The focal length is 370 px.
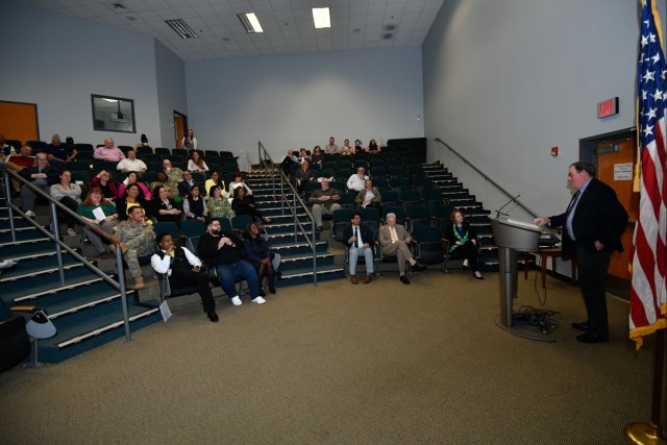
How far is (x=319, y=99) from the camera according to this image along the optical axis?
48.4ft

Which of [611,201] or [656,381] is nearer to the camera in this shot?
[656,381]

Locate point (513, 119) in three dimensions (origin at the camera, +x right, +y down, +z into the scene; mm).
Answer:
(3708, -2128, 7555)

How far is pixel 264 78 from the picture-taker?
48.3ft

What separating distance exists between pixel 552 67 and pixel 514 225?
420 centimetres

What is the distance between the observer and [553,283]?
580 centimetres

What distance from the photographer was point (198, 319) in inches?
191

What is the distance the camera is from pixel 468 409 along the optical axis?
102 inches

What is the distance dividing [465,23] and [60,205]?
1016 cm

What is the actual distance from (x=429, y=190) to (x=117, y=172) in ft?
24.9

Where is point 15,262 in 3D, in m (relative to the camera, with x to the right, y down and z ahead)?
(-4.12, 0.51, 4.74)

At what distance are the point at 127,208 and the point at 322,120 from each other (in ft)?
32.8

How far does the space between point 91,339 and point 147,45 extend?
37.5ft

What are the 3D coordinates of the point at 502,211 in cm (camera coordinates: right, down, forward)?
(365, -25, 789)

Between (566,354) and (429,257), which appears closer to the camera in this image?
(566,354)

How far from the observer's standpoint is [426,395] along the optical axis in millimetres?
2785

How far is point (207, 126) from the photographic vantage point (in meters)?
14.9

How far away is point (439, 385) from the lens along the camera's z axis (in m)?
2.93

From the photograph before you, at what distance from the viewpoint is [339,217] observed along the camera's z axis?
737cm

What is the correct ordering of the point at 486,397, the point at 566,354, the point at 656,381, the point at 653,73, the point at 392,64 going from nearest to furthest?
the point at 656,381 < the point at 486,397 < the point at 566,354 < the point at 653,73 < the point at 392,64

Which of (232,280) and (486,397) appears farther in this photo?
(232,280)

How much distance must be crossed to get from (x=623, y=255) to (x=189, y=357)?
5678mm

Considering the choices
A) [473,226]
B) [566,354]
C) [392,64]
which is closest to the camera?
[566,354]
